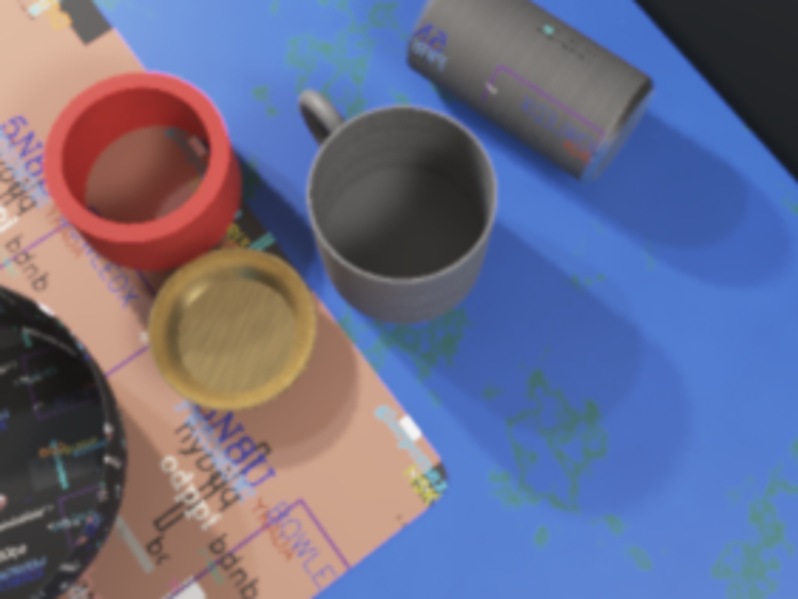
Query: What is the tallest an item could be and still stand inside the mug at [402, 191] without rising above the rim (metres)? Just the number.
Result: 0.073
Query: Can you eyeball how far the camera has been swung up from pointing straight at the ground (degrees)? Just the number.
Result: 16
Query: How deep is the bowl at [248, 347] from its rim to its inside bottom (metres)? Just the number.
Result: 0.016
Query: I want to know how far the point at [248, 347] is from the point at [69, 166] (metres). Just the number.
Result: 0.132
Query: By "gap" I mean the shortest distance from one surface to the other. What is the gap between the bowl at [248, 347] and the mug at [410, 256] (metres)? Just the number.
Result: 0.013
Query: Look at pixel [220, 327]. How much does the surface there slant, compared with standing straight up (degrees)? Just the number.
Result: 90
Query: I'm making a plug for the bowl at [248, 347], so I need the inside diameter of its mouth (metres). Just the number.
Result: 0.082
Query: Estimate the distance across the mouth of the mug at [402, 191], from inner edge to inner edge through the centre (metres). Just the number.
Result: 0.087
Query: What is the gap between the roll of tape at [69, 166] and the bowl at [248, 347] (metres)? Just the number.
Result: 0.008
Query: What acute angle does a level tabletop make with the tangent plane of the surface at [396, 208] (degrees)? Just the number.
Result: 0
